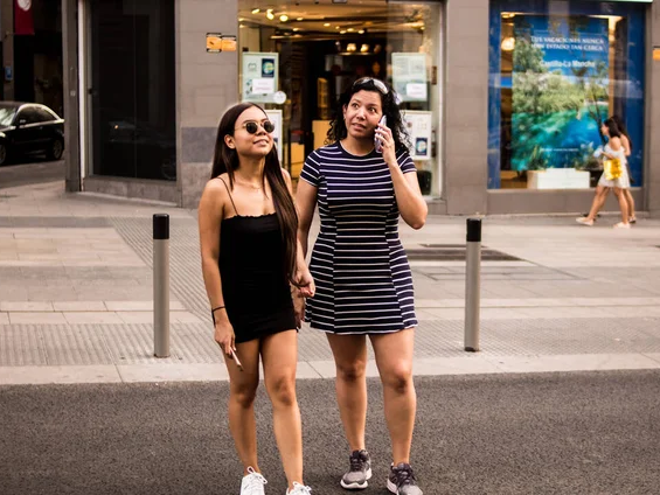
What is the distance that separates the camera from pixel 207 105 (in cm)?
1922

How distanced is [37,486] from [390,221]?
6.90 feet

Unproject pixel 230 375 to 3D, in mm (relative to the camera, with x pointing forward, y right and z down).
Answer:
(5470, -437, 563)

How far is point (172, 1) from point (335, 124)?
14203 mm

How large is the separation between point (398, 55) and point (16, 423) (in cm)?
1422

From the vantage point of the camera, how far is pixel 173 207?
19.5 m

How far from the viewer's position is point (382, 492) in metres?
5.98

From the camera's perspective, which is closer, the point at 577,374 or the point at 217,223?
the point at 217,223

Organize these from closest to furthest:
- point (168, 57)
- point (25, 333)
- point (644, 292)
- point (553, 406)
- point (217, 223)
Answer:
1. point (217, 223)
2. point (553, 406)
3. point (25, 333)
4. point (644, 292)
5. point (168, 57)

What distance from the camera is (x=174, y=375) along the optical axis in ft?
27.4

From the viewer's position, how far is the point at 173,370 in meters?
8.49

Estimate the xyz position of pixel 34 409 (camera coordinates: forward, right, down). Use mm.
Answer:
(7428, -1769, 968)

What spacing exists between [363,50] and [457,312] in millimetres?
10837

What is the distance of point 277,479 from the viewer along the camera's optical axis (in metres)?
6.15

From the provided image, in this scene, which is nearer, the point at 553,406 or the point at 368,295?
the point at 368,295

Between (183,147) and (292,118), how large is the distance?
7.57 feet

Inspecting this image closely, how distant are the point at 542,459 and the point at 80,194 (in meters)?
16.0

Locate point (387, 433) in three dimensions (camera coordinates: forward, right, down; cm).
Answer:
(709, 33, 106)

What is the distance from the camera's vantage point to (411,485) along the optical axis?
227 inches

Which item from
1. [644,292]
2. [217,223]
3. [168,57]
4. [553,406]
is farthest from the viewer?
[168,57]

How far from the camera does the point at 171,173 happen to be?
784 inches

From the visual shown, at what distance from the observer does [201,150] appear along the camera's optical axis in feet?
63.1

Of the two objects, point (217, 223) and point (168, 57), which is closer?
point (217, 223)
